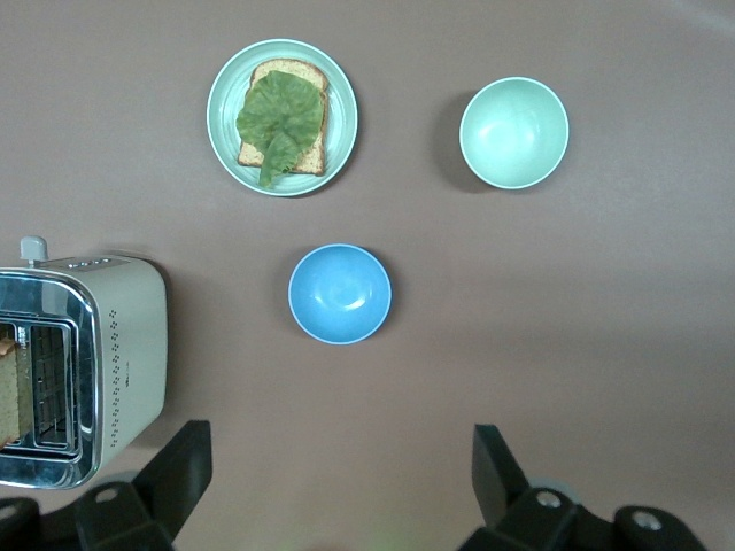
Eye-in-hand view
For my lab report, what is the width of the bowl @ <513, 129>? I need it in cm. 13.4 cm
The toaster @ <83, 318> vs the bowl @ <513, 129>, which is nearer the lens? the toaster
